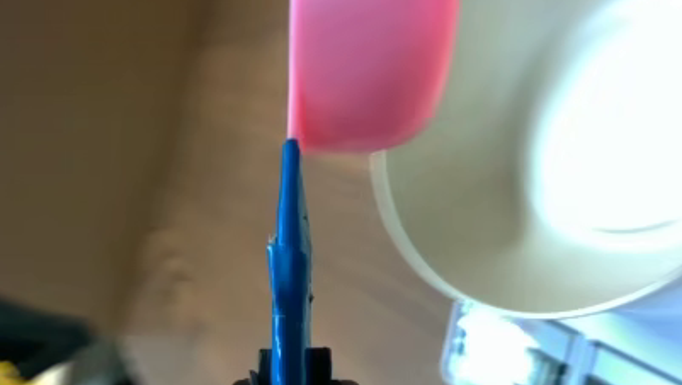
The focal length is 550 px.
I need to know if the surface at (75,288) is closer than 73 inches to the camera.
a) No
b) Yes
b
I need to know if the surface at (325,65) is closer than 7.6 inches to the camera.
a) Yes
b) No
a
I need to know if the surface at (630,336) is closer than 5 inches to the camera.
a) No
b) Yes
a
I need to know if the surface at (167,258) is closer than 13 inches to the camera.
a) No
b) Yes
a
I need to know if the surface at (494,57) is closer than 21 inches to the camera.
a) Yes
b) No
a
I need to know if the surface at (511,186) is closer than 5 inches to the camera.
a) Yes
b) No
b
